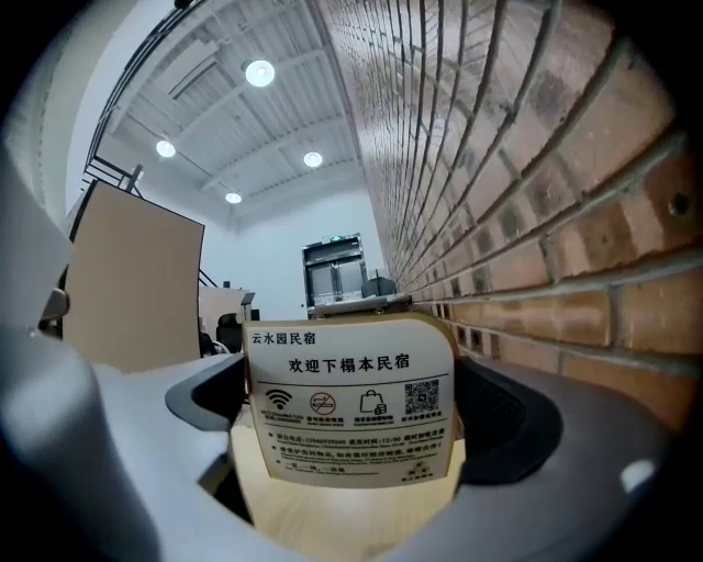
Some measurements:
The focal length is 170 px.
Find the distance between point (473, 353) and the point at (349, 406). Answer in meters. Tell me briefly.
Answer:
0.36m
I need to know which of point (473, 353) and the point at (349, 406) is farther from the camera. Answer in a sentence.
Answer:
Point (473, 353) is more distant.
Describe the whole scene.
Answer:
A wide-angle view looks past gripper jaws holding a printed sign with icons and Chinese writing. A brick wall rises on the right and a tan panel stands on the left. Behind them are white walls, a set of doors and a high ceiling with round lights.
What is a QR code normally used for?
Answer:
Scanning with a phone to open information
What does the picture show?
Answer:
A gripper holds a white sign with Chinese text beside a brick wall in a high-ceilinged room.
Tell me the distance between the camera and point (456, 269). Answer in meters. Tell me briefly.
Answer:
Approximately 0.35m.
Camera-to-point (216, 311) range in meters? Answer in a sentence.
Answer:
Point (216, 311) sits about 2.72m away.
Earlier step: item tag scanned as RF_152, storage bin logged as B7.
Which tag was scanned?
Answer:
The scanned item tag was RF_152.
